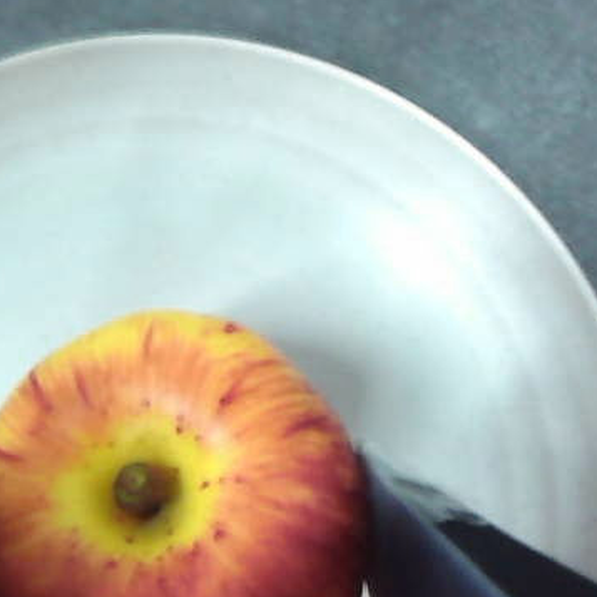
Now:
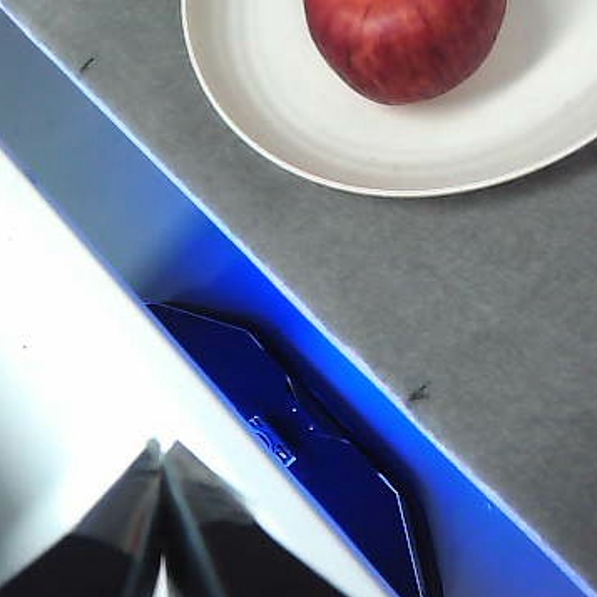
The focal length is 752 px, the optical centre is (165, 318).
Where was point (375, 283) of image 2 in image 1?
out of view
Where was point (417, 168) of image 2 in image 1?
out of view
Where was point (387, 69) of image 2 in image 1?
out of view
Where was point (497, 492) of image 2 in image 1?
out of view
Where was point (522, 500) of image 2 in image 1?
out of view
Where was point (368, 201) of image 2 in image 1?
out of view
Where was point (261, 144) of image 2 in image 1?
out of view
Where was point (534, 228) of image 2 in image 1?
out of view
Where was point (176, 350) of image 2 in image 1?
out of view
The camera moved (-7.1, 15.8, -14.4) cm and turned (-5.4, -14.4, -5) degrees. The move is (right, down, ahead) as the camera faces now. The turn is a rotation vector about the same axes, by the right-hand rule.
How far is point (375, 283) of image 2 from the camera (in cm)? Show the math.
Same point in image 1: out of view, so can't triangulate
Depth by eye ≈ 30.3 cm
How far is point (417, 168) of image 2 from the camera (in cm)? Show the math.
Same point in image 1: out of view, so can't triangulate
Depth by eye ≈ 29.9 cm
